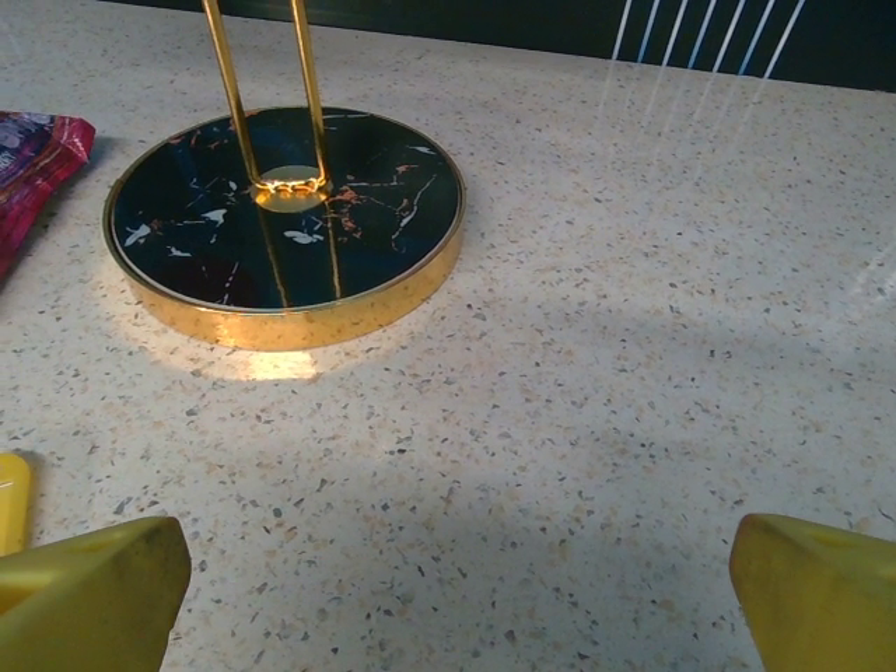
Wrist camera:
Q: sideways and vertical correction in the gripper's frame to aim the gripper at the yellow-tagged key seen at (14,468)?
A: left by 5.4 in, down by 1.5 in
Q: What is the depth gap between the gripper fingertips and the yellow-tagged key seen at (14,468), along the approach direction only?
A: 2.6 in
